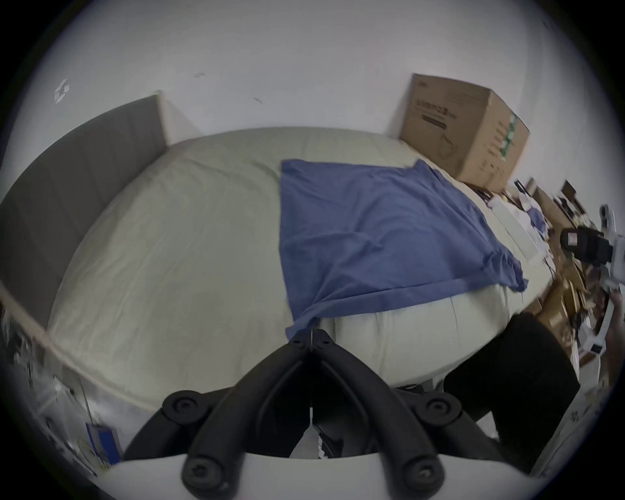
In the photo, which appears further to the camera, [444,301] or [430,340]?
[444,301]

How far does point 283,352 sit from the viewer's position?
3.16 inches

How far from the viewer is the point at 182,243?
29.7cm

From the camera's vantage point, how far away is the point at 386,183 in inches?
19.37

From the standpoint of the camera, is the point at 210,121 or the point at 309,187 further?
the point at 210,121

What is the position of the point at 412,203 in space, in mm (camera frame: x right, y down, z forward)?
(264, -125, 435)

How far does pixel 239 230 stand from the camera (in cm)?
32.5

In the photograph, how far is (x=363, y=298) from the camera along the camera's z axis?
0.806 feet

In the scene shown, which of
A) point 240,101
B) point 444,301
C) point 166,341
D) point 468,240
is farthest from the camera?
point 240,101

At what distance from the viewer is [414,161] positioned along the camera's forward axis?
700 millimetres

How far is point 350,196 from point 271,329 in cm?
33.9

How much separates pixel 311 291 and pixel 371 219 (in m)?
0.209

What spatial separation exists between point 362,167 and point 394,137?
0.773 m

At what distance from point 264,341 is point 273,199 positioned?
0.965 feet

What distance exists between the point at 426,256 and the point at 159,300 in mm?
477

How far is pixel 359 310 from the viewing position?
0.783 feet

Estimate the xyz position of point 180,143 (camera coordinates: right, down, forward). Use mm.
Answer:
(-772, -626, 775)

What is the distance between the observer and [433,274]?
0.287 meters

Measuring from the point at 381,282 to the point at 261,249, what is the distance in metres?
0.198

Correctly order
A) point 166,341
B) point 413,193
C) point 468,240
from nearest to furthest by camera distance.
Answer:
point 166,341, point 468,240, point 413,193

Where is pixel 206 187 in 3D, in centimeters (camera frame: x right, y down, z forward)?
(-28.5, -17.1, 42.5)

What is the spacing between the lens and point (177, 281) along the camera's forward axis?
0.809 feet

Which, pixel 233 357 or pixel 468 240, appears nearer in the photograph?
pixel 233 357
